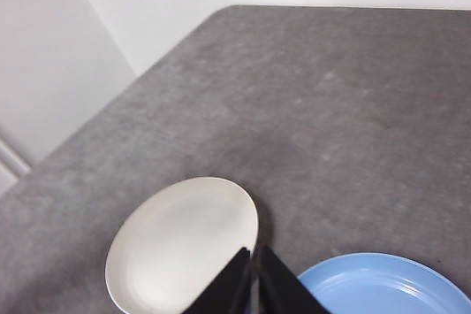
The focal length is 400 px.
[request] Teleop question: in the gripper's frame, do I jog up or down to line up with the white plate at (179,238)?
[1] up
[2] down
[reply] 2
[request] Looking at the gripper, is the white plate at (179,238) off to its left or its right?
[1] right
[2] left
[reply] 2
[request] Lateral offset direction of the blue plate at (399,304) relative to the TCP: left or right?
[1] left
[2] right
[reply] 2
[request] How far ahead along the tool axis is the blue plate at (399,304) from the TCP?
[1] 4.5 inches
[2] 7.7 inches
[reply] 2
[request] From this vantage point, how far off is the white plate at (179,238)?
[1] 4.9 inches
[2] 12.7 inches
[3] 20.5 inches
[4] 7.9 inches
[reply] 3
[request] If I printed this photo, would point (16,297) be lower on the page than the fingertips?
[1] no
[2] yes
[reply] 2
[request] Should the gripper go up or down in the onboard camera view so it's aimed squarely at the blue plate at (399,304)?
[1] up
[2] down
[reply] 2
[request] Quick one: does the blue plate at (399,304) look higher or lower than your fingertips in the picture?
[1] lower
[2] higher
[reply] 1
